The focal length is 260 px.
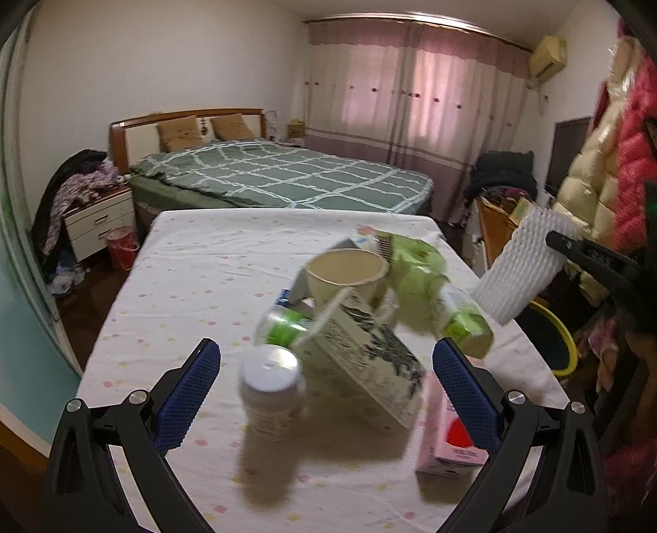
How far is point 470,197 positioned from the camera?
2259mm

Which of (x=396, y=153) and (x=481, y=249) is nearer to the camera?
(x=481, y=249)

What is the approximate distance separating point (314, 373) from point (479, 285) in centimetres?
21.2

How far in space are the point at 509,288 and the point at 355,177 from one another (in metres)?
1.647

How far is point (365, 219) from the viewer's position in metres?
0.549

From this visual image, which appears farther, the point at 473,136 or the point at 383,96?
the point at 383,96

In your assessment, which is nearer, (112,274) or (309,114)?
(112,274)

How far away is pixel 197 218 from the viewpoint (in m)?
0.467

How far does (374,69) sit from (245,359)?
350.2 cm

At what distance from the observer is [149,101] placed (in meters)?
1.553

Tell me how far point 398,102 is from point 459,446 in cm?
330.0

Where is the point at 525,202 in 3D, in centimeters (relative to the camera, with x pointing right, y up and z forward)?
(139.5, 45.5, 142.1)

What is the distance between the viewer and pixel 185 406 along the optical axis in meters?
0.071

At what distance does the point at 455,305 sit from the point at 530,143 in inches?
120.86

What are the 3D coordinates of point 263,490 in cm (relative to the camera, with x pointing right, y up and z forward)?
(-4.9, -17.0, 13.9)

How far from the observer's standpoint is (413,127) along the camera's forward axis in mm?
2675

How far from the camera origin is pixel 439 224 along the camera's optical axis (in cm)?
284.2

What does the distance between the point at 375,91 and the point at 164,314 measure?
10.981 feet

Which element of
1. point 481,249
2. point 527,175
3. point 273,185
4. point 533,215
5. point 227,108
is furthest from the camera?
point 227,108

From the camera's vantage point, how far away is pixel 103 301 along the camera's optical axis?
1.160 meters

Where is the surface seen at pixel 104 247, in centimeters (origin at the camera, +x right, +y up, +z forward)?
(-161.0, 14.7, 137.0)

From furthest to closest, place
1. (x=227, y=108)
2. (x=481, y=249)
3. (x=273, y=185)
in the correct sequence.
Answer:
(x=227, y=108) → (x=273, y=185) → (x=481, y=249)

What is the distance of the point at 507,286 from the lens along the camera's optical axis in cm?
23.9
